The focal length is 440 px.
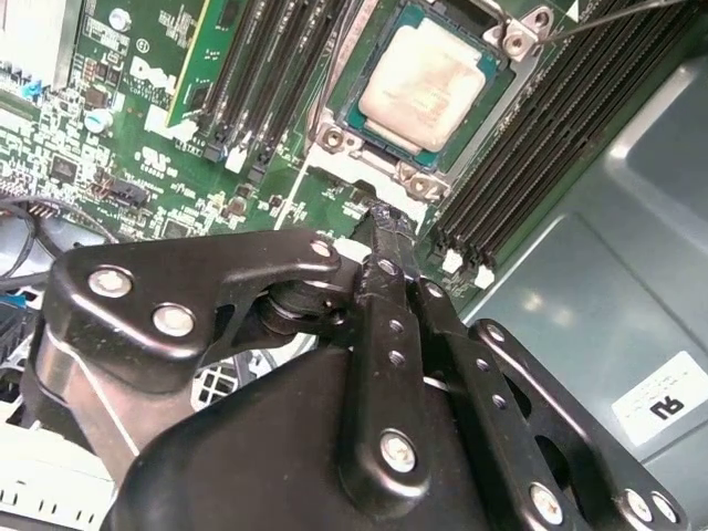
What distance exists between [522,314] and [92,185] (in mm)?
221

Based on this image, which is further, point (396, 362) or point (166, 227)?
point (166, 227)

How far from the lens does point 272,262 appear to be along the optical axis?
9.8cm

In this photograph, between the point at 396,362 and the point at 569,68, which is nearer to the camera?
the point at 396,362

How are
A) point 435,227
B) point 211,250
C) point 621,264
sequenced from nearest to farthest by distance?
point 211,250
point 621,264
point 435,227

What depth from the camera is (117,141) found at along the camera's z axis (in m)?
0.203

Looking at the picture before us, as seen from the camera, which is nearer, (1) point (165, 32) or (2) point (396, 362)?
(2) point (396, 362)

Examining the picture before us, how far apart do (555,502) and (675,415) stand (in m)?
0.094

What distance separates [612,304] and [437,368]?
10.7cm

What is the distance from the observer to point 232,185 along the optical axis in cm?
21.6

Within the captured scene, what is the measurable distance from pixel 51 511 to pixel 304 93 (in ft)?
0.818

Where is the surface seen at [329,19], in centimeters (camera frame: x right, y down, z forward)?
(-0.9, -9.7, 17.4)

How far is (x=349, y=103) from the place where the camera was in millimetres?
190

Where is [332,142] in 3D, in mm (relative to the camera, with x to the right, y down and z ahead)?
(-9, -54, 197)

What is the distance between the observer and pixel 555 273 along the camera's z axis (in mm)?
204

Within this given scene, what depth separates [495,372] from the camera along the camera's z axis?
0.308 feet

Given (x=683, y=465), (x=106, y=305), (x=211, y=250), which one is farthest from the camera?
(x=683, y=465)

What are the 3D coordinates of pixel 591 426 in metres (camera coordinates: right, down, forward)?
(0.053, 0.036, 0.097)

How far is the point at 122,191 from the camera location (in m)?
0.217

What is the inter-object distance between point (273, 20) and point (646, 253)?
0.170 meters

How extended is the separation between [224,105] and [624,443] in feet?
0.654

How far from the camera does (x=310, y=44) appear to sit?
0.179 m

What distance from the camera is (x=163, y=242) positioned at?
0.279 ft
